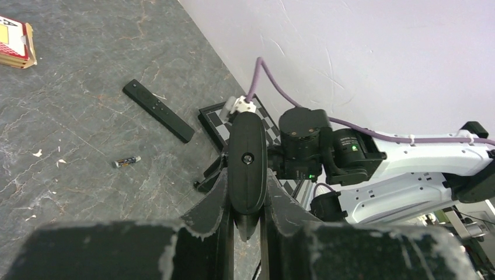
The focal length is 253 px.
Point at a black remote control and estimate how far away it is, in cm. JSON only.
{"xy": [158, 111], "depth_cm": 46.7}
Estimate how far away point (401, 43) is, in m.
0.668
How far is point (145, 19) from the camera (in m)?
0.604
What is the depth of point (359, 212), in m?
0.500
